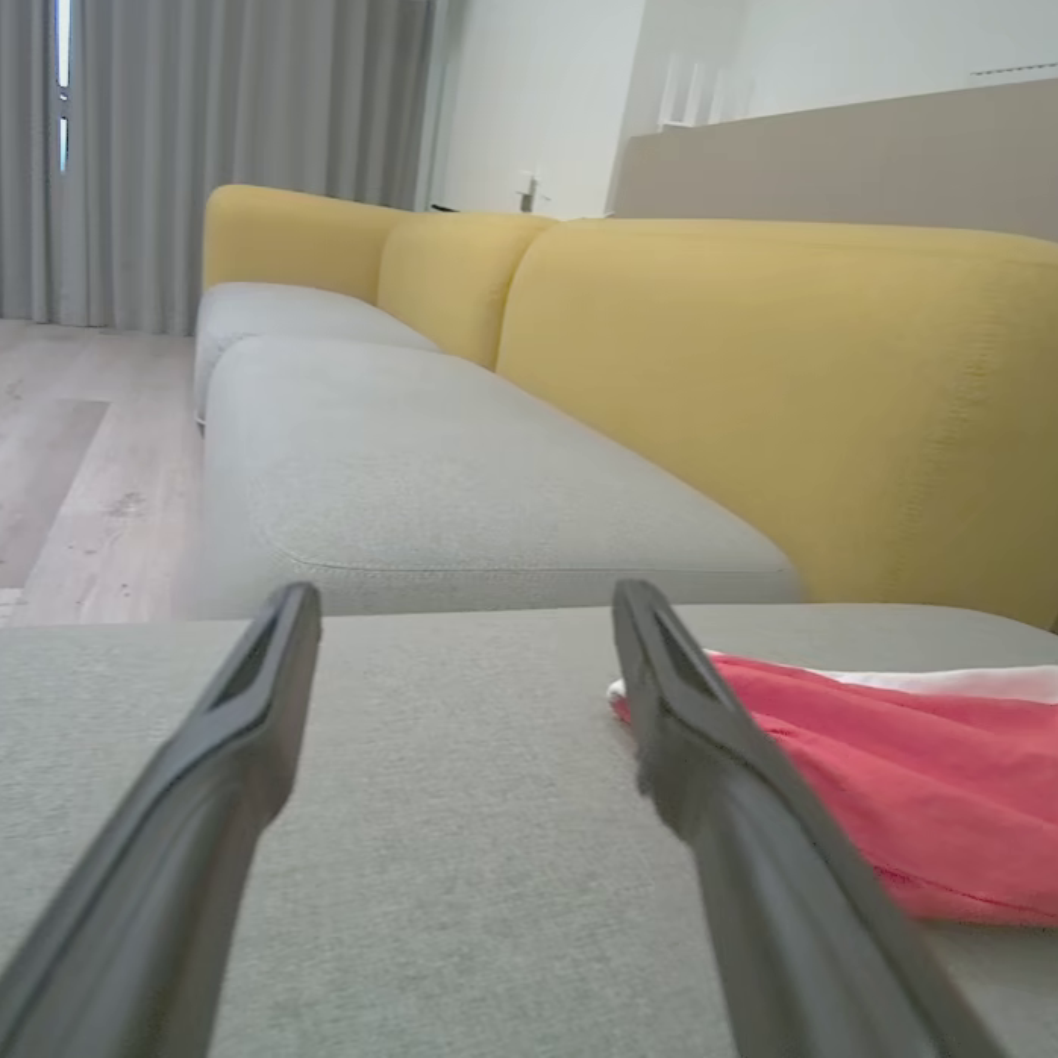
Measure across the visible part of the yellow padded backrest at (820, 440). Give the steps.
Physical span ≈ 41.4 cm
Opposite edges: (805, 584), (845, 225)
Span in pixels = sqrt((845 - 805)^2 + (584 - 225)^2) = 361 px
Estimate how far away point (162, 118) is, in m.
3.03
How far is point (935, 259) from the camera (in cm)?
71.7
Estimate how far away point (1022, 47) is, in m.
1.16
